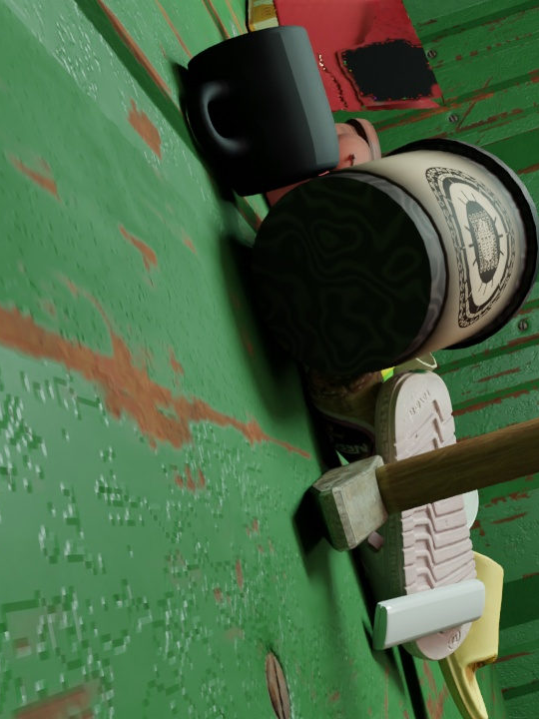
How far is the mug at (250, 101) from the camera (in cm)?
61.5
